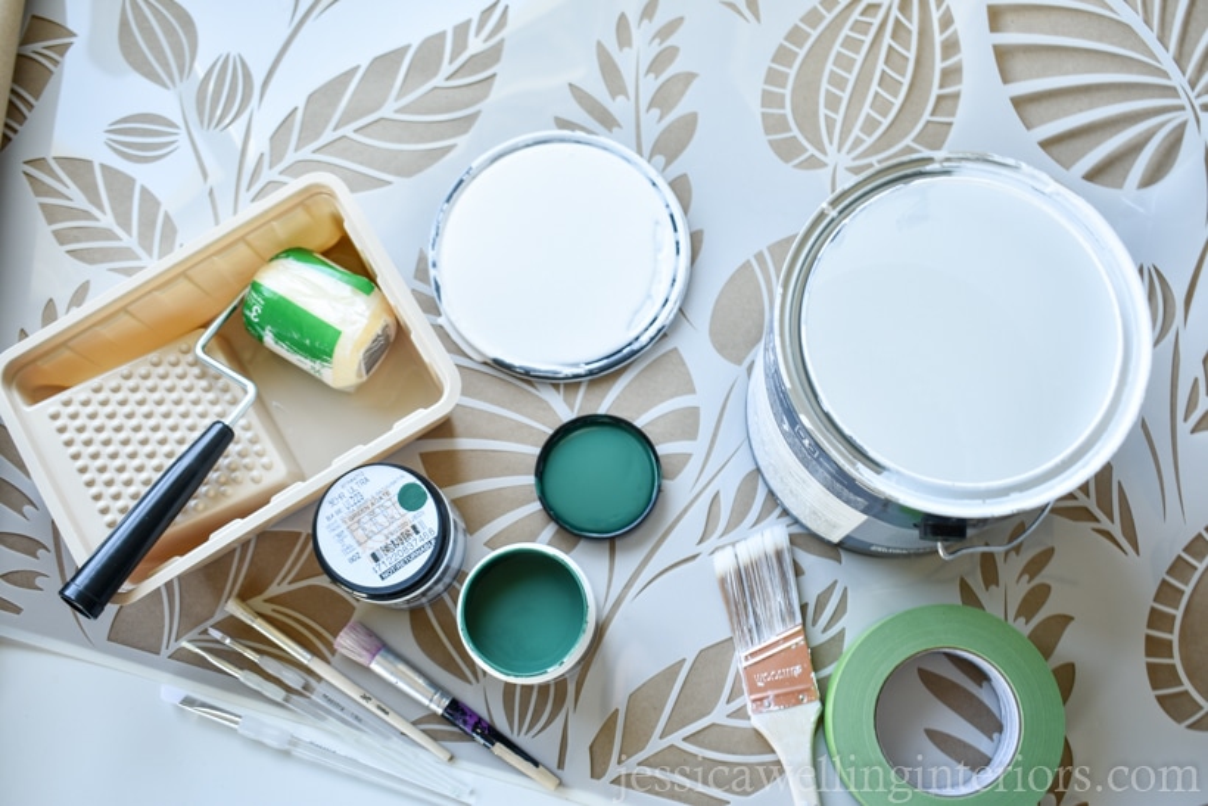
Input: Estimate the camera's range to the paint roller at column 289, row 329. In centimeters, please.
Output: 78.8 cm
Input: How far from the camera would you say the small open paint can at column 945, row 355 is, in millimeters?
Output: 681 mm
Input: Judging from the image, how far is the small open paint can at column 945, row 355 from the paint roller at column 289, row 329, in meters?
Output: 0.351 m
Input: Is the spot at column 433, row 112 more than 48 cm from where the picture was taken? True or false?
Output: True
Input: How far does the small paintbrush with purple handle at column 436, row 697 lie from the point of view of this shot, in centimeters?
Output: 81.6 cm
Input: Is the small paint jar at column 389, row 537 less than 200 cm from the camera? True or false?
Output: True
